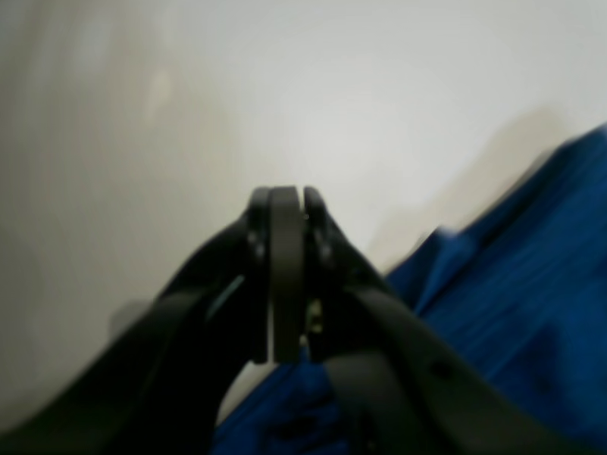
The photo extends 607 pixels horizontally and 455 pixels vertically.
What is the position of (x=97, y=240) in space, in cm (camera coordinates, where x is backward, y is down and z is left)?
(-18.0, 0.6, 9.3)

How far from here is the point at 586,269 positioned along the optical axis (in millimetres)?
141

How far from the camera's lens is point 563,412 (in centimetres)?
13.4

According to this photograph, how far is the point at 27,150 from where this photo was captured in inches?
8.00

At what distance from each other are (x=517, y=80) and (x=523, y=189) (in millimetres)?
45

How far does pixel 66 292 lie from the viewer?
0.577 feet

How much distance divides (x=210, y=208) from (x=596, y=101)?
152 mm

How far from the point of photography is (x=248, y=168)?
175 mm

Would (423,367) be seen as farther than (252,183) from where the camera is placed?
No

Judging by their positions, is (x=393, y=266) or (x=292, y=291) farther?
(x=393, y=266)

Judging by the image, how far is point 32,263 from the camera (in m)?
0.184

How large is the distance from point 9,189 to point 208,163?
0.351ft

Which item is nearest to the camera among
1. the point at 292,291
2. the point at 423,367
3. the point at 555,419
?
the point at 423,367

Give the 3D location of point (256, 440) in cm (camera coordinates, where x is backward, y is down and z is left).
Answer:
(-14.3, 7.5, 1.7)

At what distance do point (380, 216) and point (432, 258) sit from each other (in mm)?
25

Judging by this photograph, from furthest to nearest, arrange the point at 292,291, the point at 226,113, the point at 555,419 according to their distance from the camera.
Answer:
the point at 226,113 → the point at 555,419 → the point at 292,291

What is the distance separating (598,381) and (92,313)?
18.8 centimetres

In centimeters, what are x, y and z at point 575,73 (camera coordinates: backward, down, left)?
(-16.0, -5.8, -10.2)

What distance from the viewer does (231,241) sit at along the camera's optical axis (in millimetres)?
94

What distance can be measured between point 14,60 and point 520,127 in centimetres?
25.6

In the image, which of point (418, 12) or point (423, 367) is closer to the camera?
point (423, 367)

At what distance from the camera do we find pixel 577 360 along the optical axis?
13.7 cm

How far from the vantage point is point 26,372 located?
0.554ft
